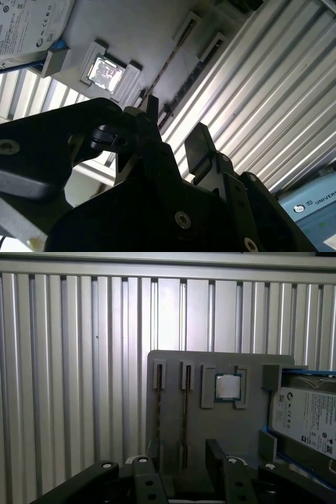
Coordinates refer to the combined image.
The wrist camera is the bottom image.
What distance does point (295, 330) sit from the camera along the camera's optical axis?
0.29m

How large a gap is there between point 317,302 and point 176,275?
0.674 feet

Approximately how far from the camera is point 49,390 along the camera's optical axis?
10.98 inches

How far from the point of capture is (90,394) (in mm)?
282

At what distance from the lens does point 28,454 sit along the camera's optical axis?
0.927 feet

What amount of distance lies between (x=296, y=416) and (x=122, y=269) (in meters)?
0.28

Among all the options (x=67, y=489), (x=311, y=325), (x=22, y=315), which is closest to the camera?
(x=67, y=489)

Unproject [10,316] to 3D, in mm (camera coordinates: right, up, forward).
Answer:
(-207, 84, 269)

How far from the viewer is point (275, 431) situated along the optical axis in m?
0.27

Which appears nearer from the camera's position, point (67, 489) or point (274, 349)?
point (67, 489)

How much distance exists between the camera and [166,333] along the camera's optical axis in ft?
0.93

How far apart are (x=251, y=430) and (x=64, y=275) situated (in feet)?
1.08

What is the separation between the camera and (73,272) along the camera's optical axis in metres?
0.27

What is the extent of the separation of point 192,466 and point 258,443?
9.9cm

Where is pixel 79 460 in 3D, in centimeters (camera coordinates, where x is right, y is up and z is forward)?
(-12.4, -11.2, 28.8)

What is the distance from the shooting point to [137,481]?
0.09m

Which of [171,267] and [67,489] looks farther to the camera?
[171,267]

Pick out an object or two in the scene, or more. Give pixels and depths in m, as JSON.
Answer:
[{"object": "small square silver chip", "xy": [229, 386], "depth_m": 0.274}, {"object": "blue bracket", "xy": [310, 372], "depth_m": 0.219}, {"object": "grey holder", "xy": [220, 425], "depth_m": 0.288}]
